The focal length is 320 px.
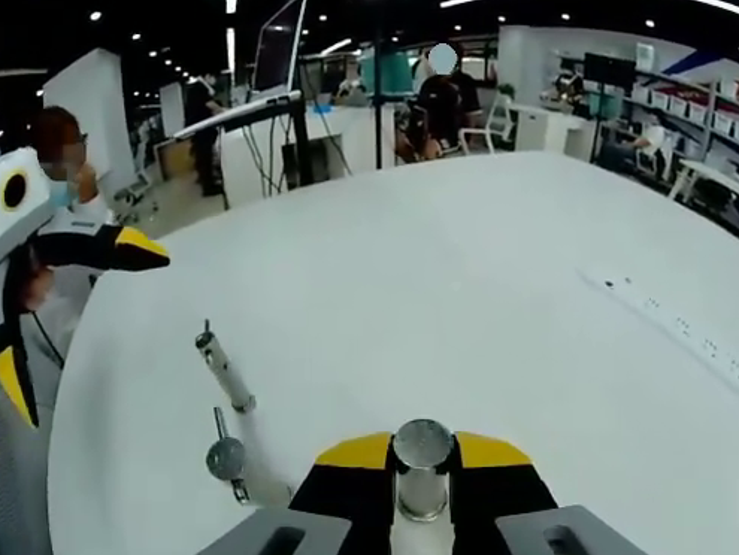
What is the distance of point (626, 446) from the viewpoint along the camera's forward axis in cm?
12.8

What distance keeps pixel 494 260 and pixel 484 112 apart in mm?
2383

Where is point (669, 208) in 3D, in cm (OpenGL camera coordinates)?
(67.6, 17.6, -46.4)

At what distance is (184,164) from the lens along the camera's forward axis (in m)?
3.761

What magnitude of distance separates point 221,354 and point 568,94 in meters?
4.837

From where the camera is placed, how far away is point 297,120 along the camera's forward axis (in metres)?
0.744

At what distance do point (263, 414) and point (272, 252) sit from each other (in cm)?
21.9

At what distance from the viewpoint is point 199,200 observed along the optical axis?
3.029 m

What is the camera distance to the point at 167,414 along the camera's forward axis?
186 millimetres

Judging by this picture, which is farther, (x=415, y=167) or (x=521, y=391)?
(x=415, y=167)

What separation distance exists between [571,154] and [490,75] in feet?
8.156

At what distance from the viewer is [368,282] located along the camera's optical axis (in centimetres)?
30.0

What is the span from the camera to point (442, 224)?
1.289 feet

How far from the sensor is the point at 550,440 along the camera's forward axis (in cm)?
14.8

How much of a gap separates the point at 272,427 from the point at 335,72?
15.446ft

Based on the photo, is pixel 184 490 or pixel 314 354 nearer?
pixel 184 490

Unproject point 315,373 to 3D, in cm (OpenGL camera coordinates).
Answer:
(-3.9, -6.7, -21.4)

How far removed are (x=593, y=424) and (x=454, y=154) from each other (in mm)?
2270

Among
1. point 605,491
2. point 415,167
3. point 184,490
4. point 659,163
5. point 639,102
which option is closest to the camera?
point 605,491

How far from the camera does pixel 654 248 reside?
1.048 ft

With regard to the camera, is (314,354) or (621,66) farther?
(621,66)

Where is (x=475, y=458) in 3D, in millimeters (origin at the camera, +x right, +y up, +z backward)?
(31, -56, -81)

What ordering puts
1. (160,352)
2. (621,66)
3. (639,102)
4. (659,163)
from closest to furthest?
(160,352) → (621,66) → (659,163) → (639,102)
